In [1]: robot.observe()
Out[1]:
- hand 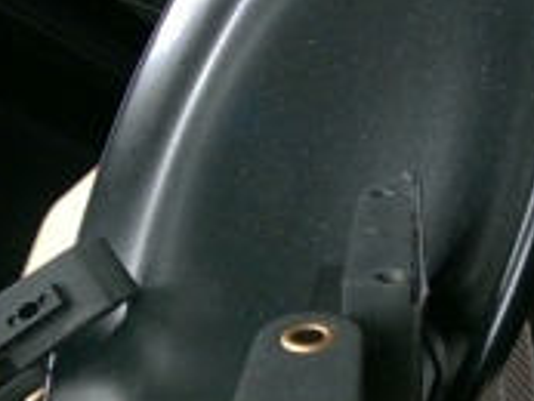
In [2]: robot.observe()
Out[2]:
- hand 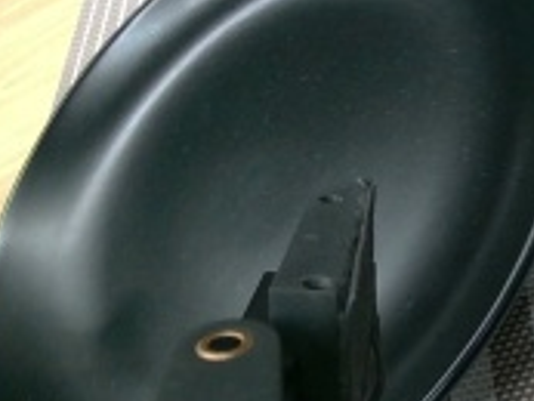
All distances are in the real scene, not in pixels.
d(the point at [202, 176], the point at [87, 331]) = 6.2 cm
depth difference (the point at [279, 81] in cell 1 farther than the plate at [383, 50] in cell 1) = 4.4 cm
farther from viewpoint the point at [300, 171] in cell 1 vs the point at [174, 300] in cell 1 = the point at [174, 300] in cell 1
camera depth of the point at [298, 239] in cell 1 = 17.9 cm
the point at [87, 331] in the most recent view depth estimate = 23.7 cm
